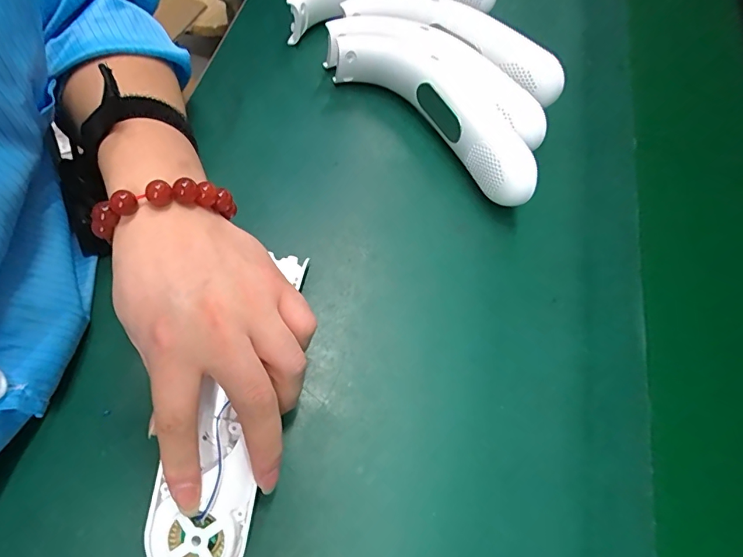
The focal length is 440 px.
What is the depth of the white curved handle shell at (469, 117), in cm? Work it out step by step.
Edge pixels: (337, 38), (535, 189)
Real size ~ 20.7 cm
Size in the image = sqrt((535 - 337)**2 + (189 - 38)**2) = 249 px
Depth = focal length * real size / size in the image = 440 * 20.7 / 249 = 36.6 cm
